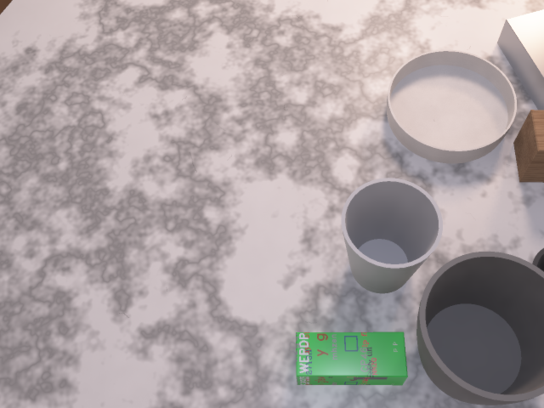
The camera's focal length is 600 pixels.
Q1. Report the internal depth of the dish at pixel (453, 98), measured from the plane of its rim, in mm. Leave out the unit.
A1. 20

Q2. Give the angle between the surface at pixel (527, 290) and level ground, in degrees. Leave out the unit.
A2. 83

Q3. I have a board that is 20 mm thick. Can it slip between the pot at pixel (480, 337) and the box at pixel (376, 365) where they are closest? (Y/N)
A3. N

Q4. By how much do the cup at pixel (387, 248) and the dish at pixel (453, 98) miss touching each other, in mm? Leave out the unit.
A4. 89

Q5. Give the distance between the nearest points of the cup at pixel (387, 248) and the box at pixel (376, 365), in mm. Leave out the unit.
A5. 38

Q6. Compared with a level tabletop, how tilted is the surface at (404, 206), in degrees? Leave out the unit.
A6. 82

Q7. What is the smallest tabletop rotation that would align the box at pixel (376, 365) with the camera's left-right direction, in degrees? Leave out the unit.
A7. 1

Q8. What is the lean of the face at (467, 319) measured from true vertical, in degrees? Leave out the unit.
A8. 90

